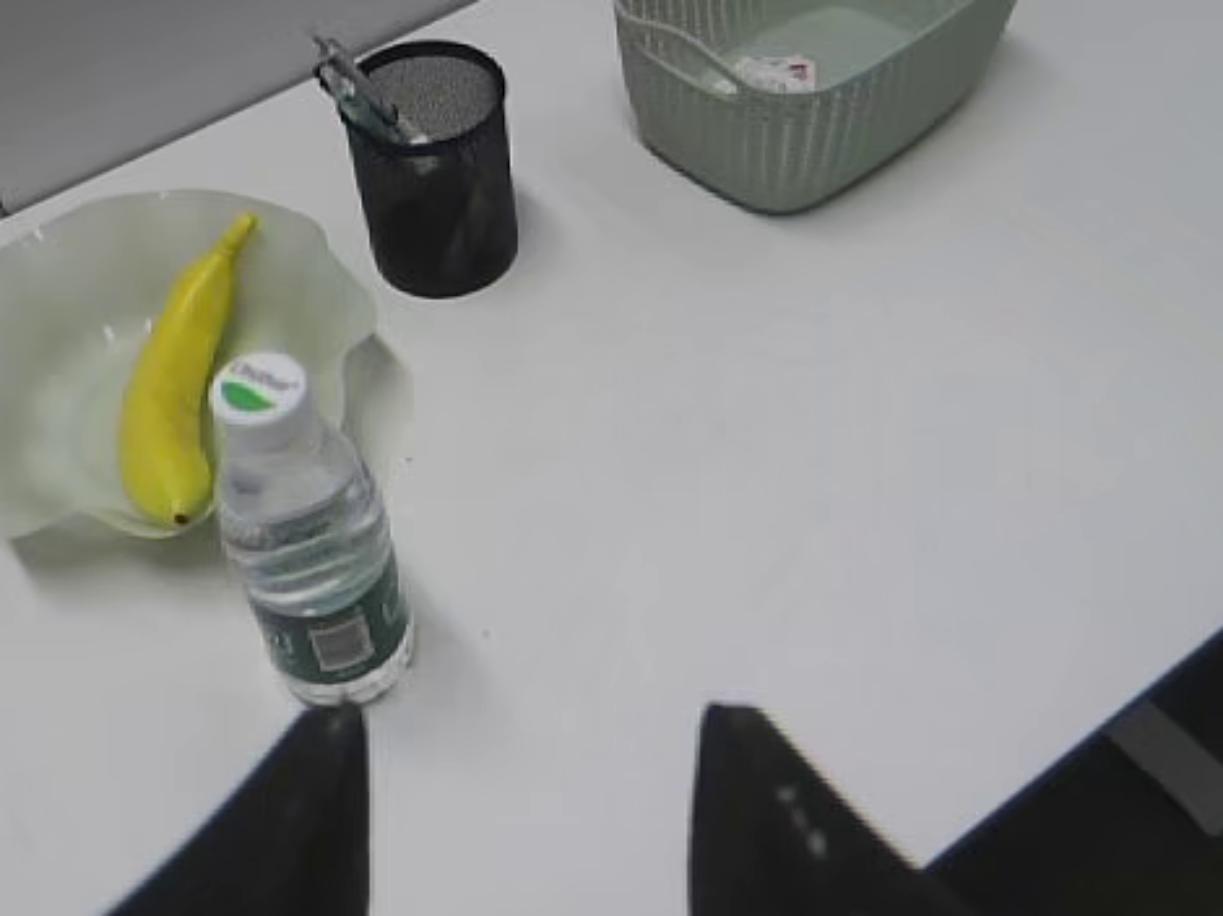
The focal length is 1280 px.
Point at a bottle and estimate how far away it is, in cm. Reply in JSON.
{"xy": [310, 537], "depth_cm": 42.3}
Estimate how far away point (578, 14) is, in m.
0.805
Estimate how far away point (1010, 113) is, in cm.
71.0
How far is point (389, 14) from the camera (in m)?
0.789
